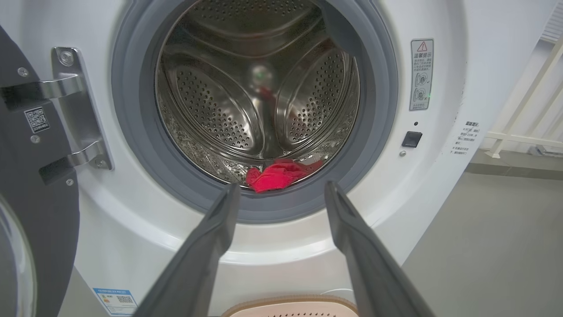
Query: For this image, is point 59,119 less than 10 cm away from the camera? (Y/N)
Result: N.
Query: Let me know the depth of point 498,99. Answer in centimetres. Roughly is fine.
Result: 25 cm.
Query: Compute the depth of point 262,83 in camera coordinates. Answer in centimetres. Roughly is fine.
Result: 58 cm.
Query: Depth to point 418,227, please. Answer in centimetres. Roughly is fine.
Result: 36 cm.
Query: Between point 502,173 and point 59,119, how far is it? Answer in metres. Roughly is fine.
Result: 1.99 m.
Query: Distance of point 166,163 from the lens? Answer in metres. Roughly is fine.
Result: 0.29 m.
